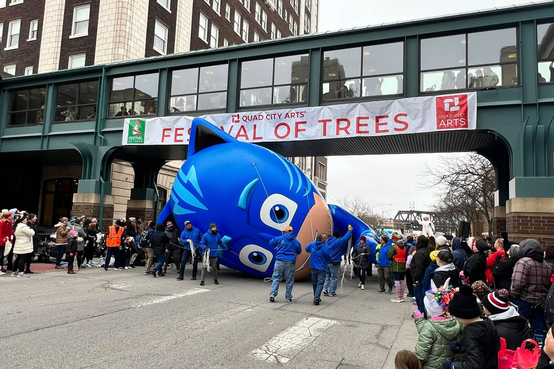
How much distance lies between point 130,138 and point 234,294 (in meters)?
11.1

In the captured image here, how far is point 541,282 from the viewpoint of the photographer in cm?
625

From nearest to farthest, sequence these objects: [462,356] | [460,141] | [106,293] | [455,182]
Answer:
[462,356] → [106,293] → [460,141] → [455,182]

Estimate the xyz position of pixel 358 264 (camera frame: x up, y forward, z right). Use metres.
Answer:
(-2.41, 12.44, 2.47)

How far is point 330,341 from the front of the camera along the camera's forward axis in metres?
6.21

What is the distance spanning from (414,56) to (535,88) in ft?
13.0

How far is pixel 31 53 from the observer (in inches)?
1088

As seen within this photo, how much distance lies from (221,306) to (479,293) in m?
5.09

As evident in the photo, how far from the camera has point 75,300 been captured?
8.40 meters

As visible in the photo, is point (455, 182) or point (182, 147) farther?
point (455, 182)

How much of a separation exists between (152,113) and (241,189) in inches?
384

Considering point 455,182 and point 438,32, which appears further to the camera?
point 455,182

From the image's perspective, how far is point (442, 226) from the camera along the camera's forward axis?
78.6m

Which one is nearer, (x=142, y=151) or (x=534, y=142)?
(x=534, y=142)

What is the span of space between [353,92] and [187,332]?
11708 mm

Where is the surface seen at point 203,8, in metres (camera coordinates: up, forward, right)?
(14.17, 33.09, -5.87)

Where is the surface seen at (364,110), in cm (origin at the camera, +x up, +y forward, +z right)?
(263, 1466, 310)

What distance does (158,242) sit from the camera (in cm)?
1245

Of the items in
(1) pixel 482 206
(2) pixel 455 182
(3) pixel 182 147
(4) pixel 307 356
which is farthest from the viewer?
(1) pixel 482 206

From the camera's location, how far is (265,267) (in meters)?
11.7

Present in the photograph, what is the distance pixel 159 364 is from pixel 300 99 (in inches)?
518

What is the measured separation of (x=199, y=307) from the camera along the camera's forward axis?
8.24 metres

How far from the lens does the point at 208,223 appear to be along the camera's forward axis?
11.7 meters
